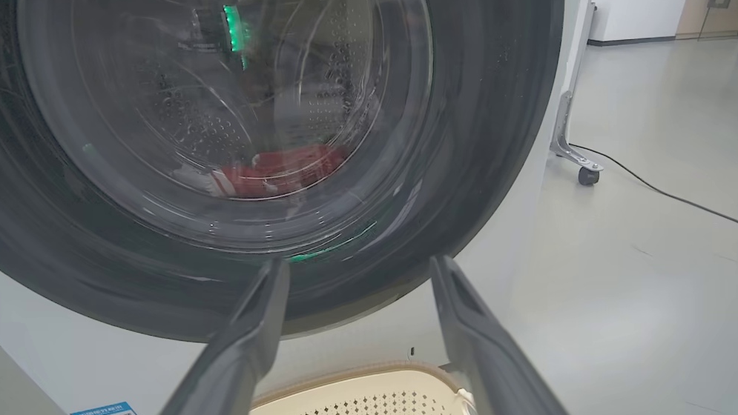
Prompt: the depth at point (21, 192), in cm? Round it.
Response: The z-distance from the camera to point (21, 192) is 24cm.

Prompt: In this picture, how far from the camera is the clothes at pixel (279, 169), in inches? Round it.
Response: Along the camera's viewing axis, the clothes at pixel (279, 169) is 15in out.

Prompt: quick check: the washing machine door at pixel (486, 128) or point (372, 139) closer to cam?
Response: In the depth comparison of the washing machine door at pixel (486, 128) and point (372, 139), the closer one is the washing machine door at pixel (486, 128).

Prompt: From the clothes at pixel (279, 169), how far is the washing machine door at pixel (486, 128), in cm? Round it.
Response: The estimated distance from the washing machine door at pixel (486, 128) to the clothes at pixel (279, 169) is 21cm.

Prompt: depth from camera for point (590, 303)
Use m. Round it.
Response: Measured from the camera, point (590, 303) is 0.67m away.

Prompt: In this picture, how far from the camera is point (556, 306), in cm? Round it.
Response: Seen from the camera, point (556, 306) lies at a depth of 66cm.

